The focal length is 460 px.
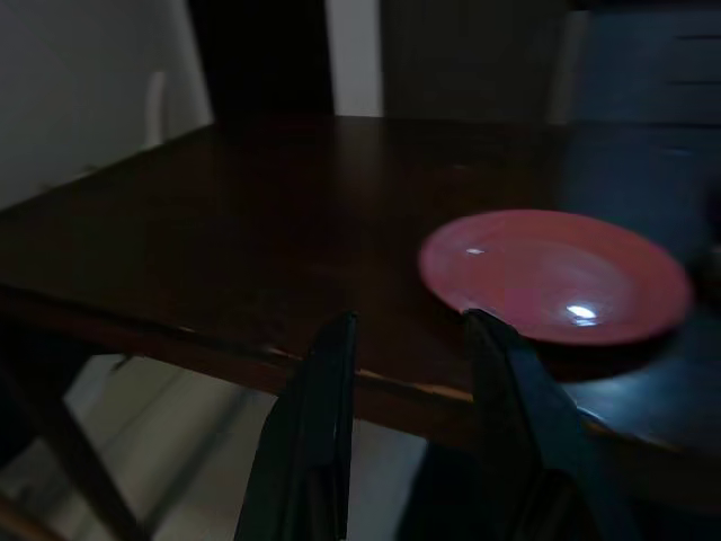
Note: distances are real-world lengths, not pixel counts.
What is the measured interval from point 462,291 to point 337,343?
0.260 meters

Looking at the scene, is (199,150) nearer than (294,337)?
No

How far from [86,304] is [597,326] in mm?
392

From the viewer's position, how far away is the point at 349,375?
0.080 metres

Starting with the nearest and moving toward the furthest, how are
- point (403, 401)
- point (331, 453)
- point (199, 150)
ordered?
point (331, 453), point (403, 401), point (199, 150)

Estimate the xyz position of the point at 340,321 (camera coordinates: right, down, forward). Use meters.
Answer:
(-0.004, 0.013, 0.097)

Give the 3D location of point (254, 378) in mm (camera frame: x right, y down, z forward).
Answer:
(-77, 84, 330)

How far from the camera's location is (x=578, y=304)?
1.049 ft

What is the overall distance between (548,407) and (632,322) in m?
0.265

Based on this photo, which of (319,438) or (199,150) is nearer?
(319,438)

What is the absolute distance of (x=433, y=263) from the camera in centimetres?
35.7

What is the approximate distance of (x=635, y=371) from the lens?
0.270 metres

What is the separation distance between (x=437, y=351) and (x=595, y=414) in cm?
9.4

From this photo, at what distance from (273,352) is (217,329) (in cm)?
5.2

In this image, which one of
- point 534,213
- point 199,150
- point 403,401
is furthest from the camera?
point 199,150

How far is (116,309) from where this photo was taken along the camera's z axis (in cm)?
36.4

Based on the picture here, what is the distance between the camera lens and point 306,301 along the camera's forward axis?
0.350 metres

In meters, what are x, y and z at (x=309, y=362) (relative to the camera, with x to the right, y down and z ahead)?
(-0.009, 0.018, 0.082)

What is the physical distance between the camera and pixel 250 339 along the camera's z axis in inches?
12.46

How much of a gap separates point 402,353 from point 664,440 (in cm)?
14.6

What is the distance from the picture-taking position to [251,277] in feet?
1.266

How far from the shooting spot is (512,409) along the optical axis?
0.248ft

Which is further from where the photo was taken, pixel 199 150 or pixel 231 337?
pixel 199 150
